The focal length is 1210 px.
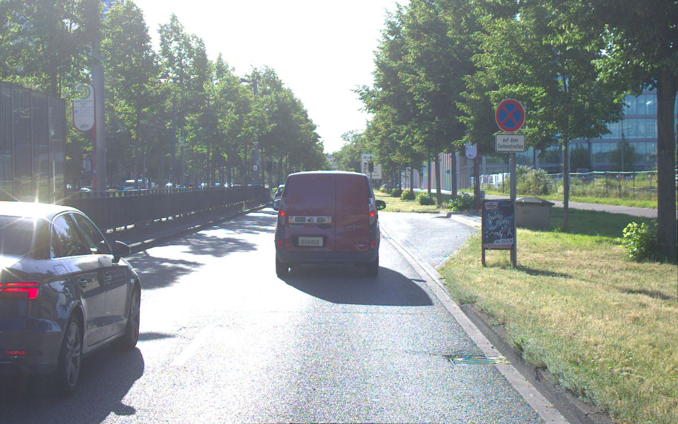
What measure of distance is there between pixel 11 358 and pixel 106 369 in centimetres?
277

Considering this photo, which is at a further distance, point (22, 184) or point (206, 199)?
point (206, 199)

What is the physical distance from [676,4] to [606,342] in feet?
46.0

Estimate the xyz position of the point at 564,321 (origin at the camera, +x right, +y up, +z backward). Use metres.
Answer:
(2.27, -1.12, -12.05)

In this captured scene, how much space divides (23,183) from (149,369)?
32.3 ft

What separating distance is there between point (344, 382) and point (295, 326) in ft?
11.9

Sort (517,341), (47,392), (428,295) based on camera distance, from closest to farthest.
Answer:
(47,392), (517,341), (428,295)

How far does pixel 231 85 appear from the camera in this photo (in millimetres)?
52925

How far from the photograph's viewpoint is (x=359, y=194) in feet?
63.6

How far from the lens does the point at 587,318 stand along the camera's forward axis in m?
12.5

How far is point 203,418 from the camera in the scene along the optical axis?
26.6 ft

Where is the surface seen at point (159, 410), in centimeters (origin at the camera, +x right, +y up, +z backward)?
(-123, -140, -839)

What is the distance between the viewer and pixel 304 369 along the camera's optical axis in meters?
10.2

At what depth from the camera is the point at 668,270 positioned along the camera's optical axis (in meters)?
20.6

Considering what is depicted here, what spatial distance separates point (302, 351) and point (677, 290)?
7.10 meters

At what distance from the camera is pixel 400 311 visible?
15265mm

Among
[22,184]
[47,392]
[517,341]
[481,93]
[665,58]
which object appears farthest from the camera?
[481,93]

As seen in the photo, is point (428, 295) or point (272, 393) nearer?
point (272, 393)

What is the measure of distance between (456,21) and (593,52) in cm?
2035

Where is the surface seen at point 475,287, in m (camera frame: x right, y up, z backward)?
(1.83, -1.05, -15.98)

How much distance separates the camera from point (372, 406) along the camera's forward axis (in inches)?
340

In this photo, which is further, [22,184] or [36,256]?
[22,184]

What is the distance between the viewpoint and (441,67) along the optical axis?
170 feet
